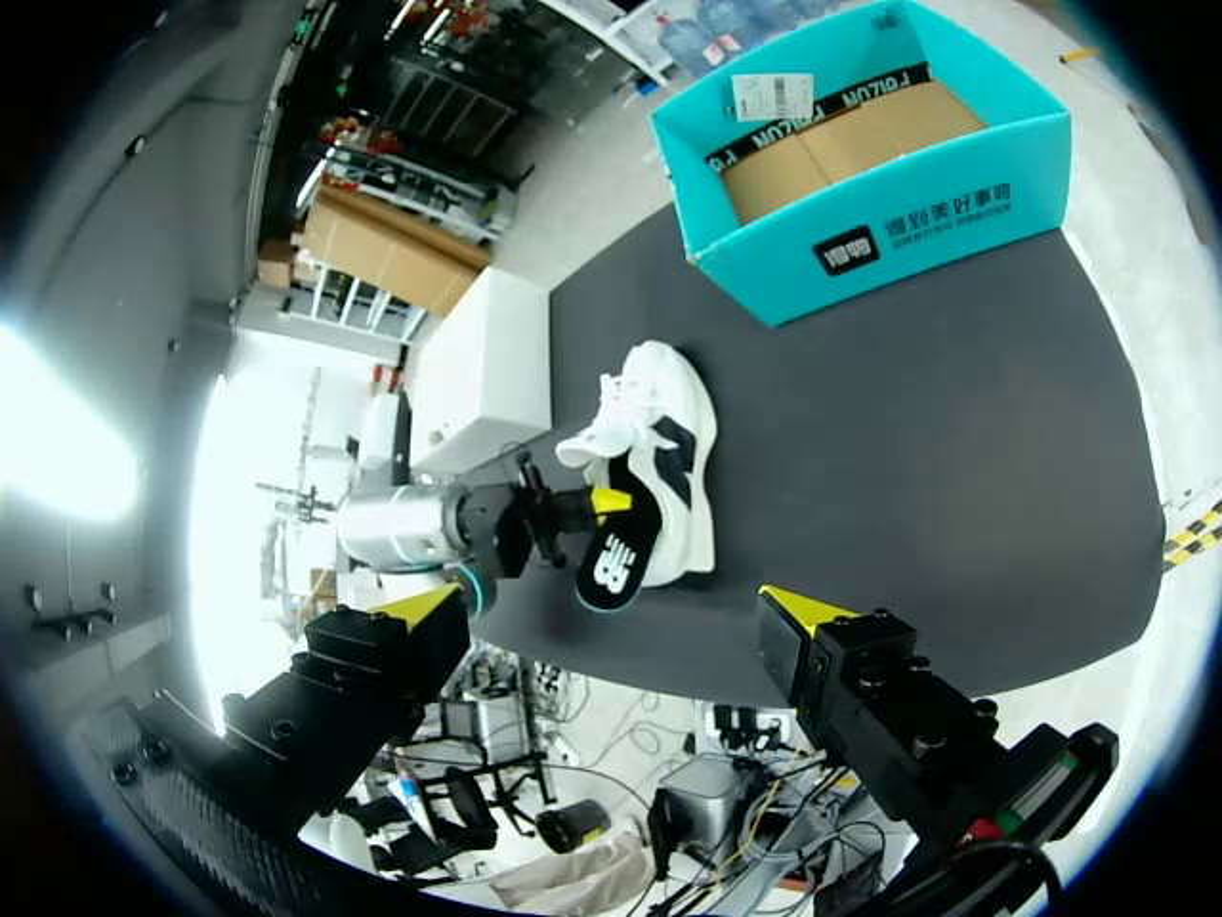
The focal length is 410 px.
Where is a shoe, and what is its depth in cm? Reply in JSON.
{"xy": [655, 419], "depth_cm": 43.8}
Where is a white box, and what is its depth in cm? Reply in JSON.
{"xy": [482, 402], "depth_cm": 59.9}
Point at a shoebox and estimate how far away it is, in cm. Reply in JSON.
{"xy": [867, 151], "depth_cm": 31.8}
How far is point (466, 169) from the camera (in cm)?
300.8
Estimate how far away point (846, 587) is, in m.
0.32
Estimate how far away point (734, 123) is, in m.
0.39
